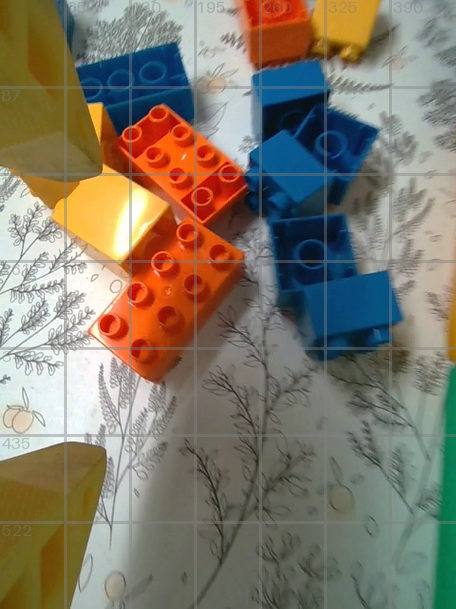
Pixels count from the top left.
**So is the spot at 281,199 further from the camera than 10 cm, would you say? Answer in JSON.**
{"result": true}

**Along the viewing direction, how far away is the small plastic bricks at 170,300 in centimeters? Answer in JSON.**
{"result_cm": 14.6}

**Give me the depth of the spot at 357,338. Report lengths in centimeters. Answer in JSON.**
{"result_cm": 13.5}

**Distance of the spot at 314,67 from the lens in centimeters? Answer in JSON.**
{"result_cm": 16.3}

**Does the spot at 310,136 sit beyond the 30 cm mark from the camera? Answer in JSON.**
{"result": false}

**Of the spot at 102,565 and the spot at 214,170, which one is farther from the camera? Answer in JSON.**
{"result": "spot at 214,170"}

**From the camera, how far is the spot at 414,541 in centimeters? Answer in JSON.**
{"result_cm": 13.4}

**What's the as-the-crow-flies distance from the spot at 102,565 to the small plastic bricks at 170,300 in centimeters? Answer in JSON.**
{"result_cm": 10.3}

